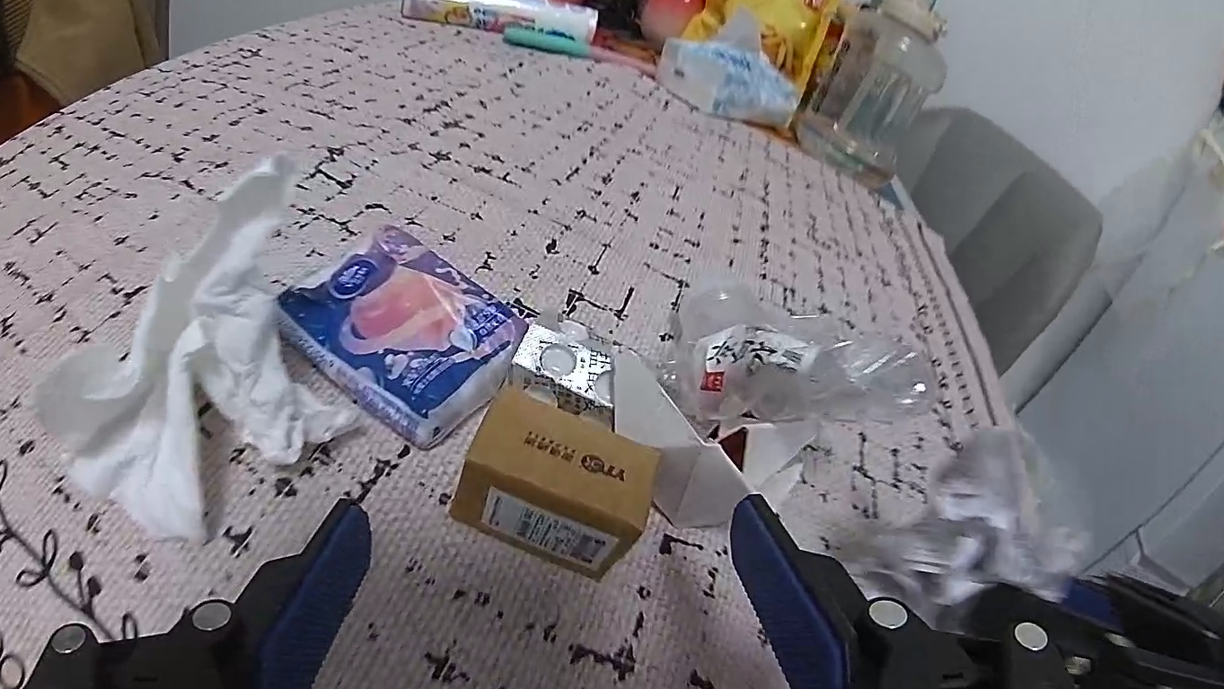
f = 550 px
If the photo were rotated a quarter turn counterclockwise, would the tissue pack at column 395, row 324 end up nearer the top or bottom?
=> bottom
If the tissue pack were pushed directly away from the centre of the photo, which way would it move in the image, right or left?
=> left
